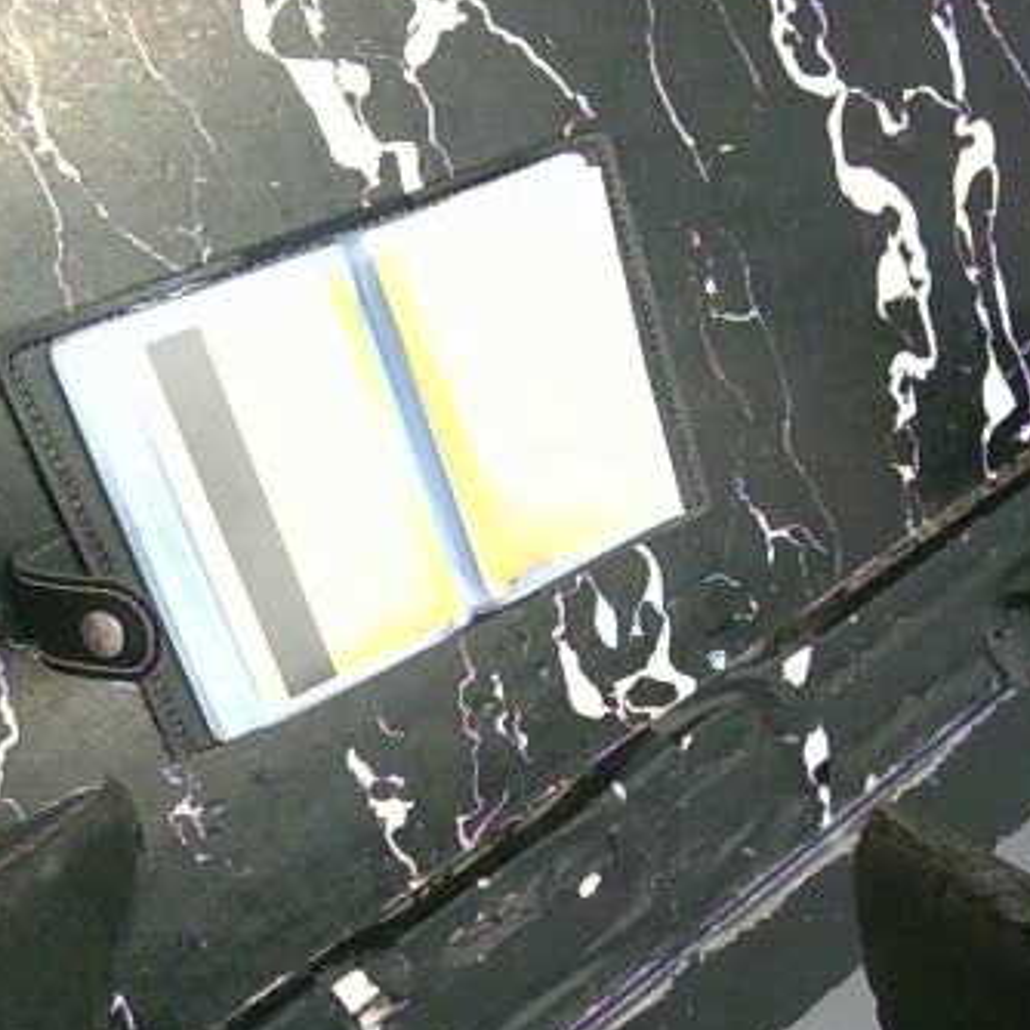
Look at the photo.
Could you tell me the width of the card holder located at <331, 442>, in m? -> The real width of the card holder located at <331, 442> is roughly 0.099 meters.
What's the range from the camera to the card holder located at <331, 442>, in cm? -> From the viewpoint of this photo, the card holder located at <331, 442> is 27.8 centimeters away.
